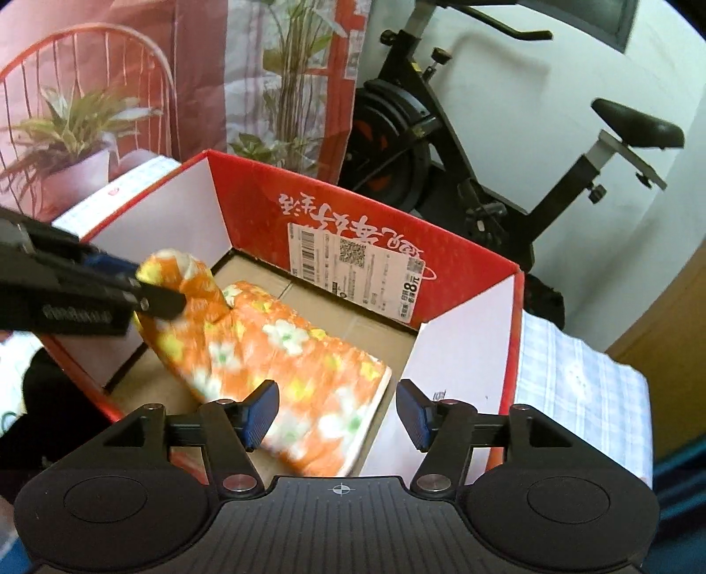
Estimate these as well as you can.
1. For the log: distance between point (582,103) and point (389,224)? (in inches) A rough figure will do. Spell it out.
thirty-seven inches
2. Please tell me whether point (393,159) or point (367,472) is farther from the camera.
point (393,159)
3. point (389,224) further from lens than point (294,128)
Yes or no?
no
4. Is point (107,88) located more distant from the camera compared to point (250,168)? Yes or no?
yes
5. what is distance of point (582,103) to the camera
(in inches) A rough figure will do. Spell it out.
twenty-five inches
